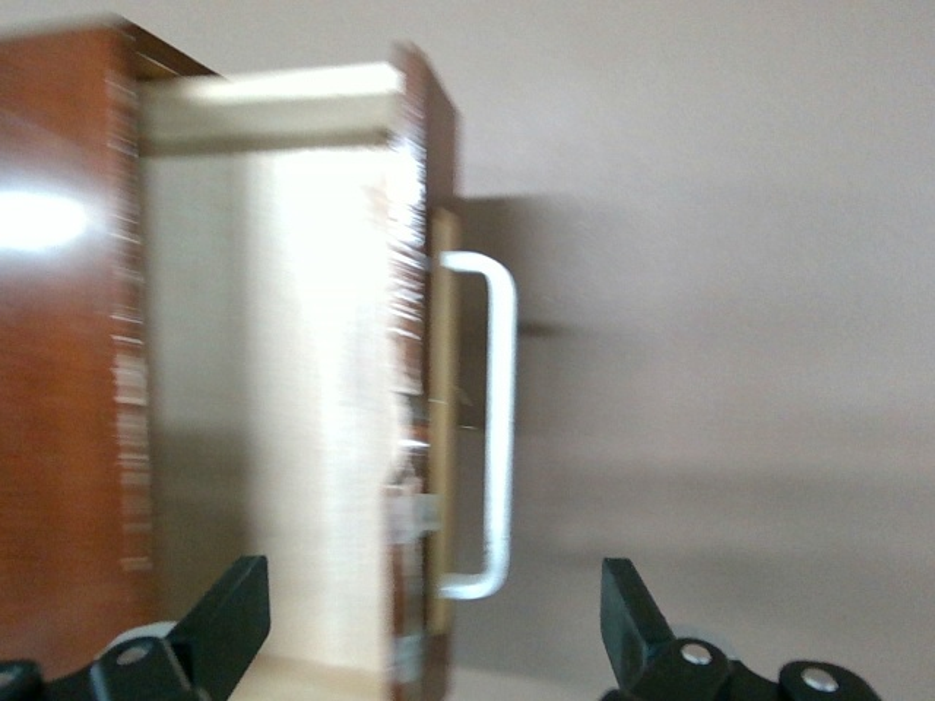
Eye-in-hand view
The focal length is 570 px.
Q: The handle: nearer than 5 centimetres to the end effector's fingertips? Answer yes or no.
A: no
